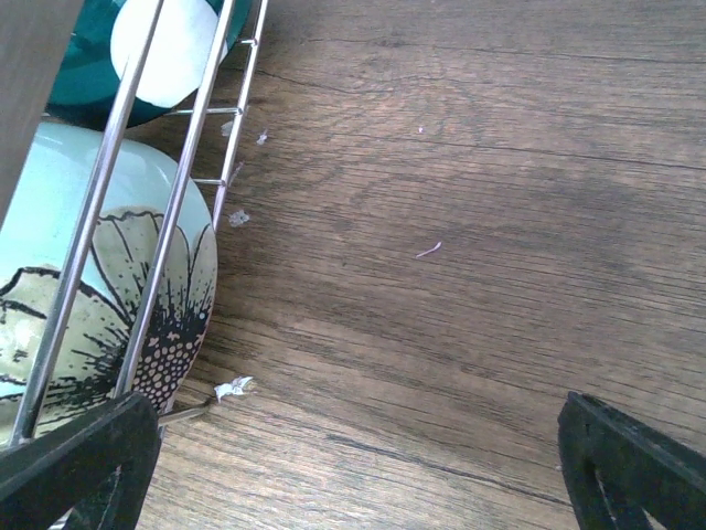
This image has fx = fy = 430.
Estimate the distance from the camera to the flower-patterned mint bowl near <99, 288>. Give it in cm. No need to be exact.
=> 11 cm
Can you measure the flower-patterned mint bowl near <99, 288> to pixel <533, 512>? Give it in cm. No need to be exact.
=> 14 cm
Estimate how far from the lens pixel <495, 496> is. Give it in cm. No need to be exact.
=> 13 cm
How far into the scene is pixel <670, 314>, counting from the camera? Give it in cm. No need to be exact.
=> 13 cm
